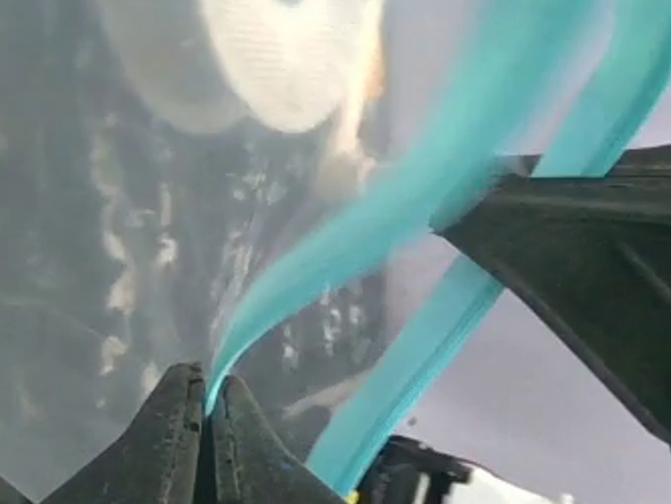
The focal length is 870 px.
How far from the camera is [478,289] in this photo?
0.688 feet

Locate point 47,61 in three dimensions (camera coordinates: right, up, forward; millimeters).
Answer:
(-143, 95, 421)

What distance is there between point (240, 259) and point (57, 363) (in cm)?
18.3

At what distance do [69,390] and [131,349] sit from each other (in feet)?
0.178

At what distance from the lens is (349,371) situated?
76.8 cm

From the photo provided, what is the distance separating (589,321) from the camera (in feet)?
0.665

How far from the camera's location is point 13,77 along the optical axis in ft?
1.316

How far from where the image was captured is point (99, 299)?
467 mm

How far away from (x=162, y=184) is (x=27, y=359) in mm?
141

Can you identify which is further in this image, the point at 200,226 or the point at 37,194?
the point at 200,226

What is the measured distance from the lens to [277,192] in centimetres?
62.4

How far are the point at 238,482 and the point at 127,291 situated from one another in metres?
0.412

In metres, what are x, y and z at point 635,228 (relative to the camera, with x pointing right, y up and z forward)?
(0.060, 0.004, 0.186)

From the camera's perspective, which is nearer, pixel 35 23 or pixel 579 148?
pixel 579 148

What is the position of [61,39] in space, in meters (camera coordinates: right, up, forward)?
(-0.139, 0.108, 0.430)

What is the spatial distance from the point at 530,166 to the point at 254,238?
42.4 cm

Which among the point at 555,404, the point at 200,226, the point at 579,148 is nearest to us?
the point at 579,148

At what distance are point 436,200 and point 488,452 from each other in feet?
2.352

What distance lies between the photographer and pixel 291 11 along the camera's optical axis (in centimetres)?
50.6

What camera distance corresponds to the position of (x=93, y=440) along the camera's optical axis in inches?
18.45

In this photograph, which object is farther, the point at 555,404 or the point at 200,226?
the point at 555,404

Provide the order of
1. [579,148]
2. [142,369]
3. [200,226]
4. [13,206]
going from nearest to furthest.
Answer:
[579,148], [13,206], [142,369], [200,226]

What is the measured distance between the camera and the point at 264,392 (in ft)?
2.087
